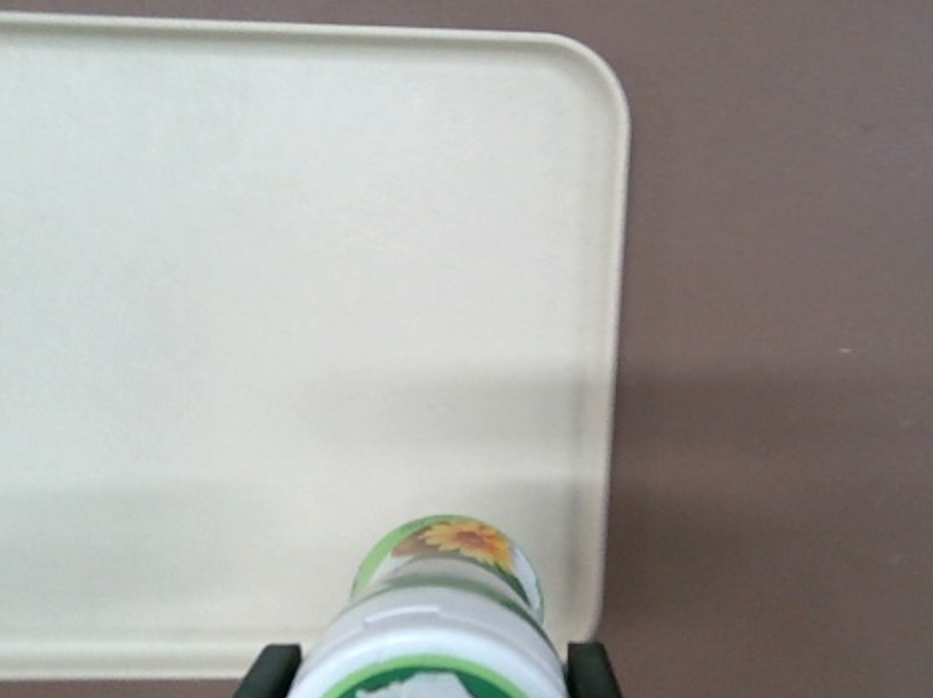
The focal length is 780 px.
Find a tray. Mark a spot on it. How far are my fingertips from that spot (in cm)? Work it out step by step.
Where the fingertips would meet: pixel (436, 670), depth ≈ 15.5 cm
Tray: pixel (209, 301), depth ≈ 31.3 cm
Ahead = object depth − fingertip depth = 31.3 − 15.5 = 15.8 cm
Right of the fingertips ≈ -10.2 cm
Down from the fingertips ≈ -9.5 cm
Total distance = √(ahead² + right² + down²) = √(15.8² + (-10.2)² + (-9.5)²) = 21.1 cm
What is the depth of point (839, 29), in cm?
30.5
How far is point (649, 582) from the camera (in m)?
0.35
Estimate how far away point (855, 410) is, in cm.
34.2
